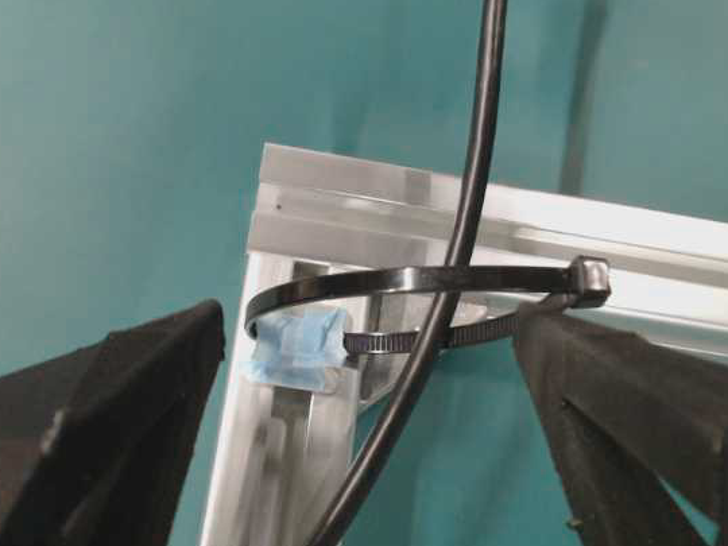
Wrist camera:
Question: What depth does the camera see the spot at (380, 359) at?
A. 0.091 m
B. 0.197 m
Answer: B

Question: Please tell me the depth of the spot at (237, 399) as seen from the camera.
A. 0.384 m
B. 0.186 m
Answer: B

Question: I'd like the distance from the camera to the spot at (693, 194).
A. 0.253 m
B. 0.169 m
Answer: A

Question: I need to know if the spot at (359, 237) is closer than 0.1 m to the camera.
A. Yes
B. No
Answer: B

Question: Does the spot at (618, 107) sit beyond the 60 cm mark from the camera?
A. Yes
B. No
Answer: B

